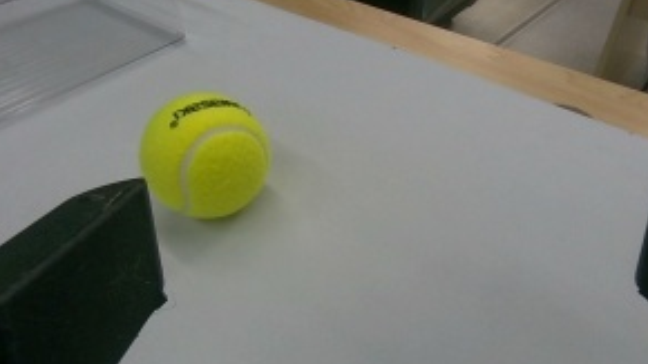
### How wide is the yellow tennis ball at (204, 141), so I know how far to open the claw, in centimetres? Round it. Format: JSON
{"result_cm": 6}

